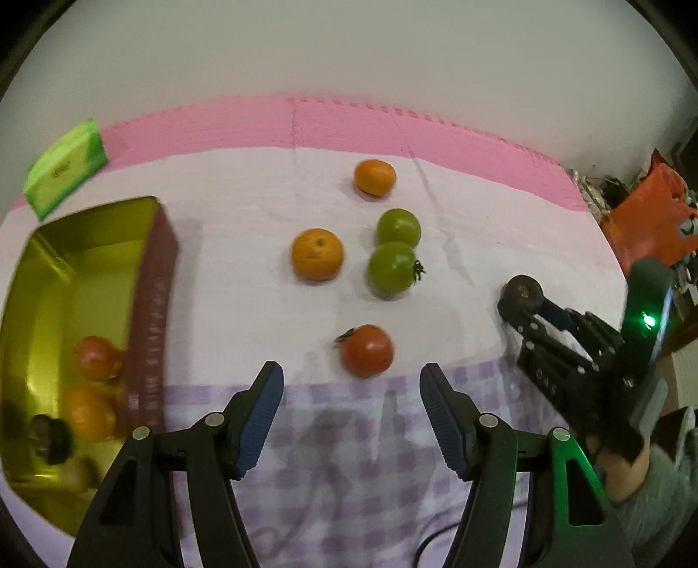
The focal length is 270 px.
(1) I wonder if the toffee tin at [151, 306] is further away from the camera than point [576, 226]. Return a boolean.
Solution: false
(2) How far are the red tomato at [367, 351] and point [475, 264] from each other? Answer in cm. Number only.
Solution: 15
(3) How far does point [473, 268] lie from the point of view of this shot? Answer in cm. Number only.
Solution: 23
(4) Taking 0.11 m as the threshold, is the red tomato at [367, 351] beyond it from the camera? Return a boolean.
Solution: true
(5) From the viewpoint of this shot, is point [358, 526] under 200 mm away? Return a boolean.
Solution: true
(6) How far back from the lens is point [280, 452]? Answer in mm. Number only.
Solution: 135
